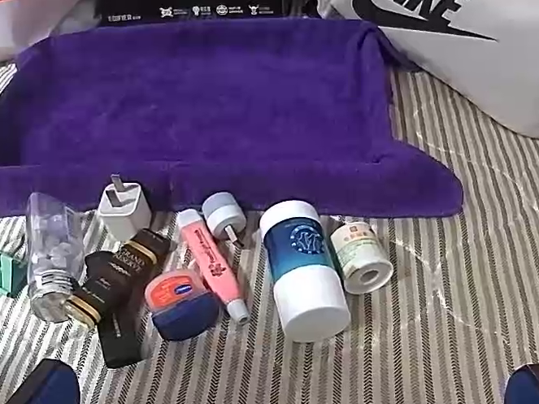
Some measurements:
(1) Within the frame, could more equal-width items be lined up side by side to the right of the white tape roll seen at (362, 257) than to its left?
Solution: no
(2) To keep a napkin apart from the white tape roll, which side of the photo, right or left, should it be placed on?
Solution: left
